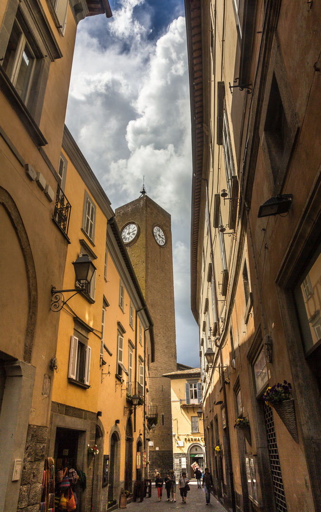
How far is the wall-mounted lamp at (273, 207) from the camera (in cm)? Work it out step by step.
Edge pixels: (259, 208), (291, 201)
Actual span ≈ 33.2 cm
Span in pixels = √((291 - 259)² + (208 - 201)²) = 33 px
Focal length ≈ 360 px
Depth = focal length × actual span / span in pixels = 360 × 33.2 / 33 = 362.2 cm
